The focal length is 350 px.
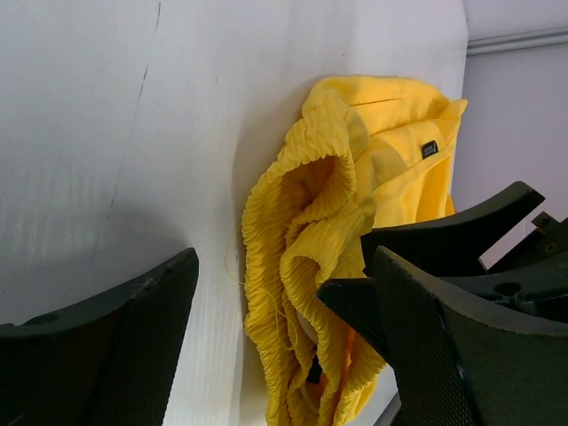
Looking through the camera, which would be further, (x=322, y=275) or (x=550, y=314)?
(x=322, y=275)

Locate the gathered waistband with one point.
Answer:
[293, 257]

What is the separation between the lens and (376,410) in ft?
1.476

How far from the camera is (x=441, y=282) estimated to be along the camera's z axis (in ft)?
0.348

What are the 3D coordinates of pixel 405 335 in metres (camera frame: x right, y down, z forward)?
(0.039, 0.039, 0.114)

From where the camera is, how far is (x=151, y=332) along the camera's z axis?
0.340 feet

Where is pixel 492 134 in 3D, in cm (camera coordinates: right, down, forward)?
(47.7, -18.9, 80.0)

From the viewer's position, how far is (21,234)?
0.098 metres

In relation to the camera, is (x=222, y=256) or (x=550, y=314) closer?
(x=550, y=314)

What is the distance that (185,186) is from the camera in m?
0.146

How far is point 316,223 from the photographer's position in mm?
176

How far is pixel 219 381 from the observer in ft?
0.579

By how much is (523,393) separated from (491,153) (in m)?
0.873

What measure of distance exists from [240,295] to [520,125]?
841mm

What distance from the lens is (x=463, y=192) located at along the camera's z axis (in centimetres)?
82.2

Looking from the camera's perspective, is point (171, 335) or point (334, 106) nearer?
point (171, 335)

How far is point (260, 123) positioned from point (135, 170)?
0.078 metres

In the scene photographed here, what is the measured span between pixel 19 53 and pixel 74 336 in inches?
3.12
